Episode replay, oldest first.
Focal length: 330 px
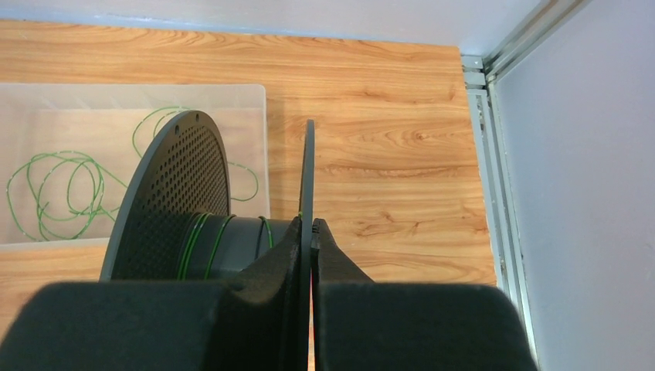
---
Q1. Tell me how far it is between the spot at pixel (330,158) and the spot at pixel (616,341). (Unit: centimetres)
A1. 39 centimetres

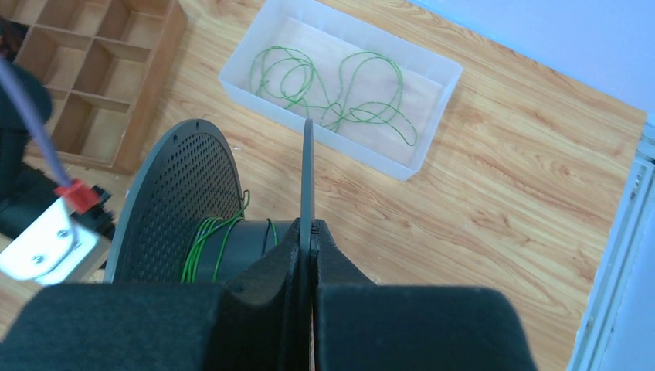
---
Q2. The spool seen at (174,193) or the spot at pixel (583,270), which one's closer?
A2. the spool seen at (174,193)

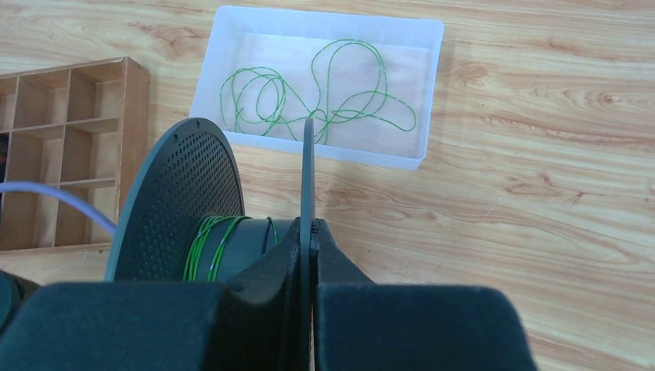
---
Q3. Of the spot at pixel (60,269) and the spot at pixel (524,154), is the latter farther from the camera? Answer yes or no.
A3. no

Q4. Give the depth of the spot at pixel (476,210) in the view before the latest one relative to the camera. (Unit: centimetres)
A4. 47 centimetres

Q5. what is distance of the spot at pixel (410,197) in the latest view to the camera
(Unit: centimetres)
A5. 41 centimetres

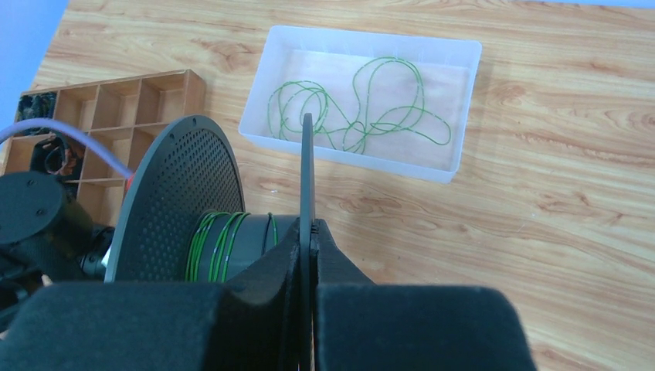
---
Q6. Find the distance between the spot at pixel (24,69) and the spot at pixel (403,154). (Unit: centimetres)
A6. 78 centimetres

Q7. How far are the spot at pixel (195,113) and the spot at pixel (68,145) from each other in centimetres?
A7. 20 centimetres

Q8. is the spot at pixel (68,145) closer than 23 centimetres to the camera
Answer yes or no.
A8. no

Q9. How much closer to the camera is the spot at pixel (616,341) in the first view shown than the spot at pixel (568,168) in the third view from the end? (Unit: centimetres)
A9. 12 centimetres

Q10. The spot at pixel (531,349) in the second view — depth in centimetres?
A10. 43 centimetres

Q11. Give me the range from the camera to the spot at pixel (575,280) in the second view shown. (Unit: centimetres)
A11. 45 centimetres

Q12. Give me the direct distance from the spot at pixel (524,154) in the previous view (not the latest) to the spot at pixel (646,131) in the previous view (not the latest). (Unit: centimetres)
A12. 14 centimetres

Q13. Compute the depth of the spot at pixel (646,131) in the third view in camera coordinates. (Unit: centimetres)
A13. 38 centimetres

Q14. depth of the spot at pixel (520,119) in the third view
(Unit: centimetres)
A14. 41 centimetres

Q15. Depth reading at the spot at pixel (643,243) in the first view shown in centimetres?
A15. 34 centimetres

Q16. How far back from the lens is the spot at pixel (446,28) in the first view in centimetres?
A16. 48 centimetres

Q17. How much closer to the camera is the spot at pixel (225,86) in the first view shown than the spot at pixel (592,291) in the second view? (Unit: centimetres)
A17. 8 centimetres

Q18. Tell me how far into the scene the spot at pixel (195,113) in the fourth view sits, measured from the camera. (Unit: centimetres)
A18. 52 centimetres

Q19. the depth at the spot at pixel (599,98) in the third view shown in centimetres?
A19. 40 centimetres

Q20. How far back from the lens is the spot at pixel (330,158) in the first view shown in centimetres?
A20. 44 centimetres

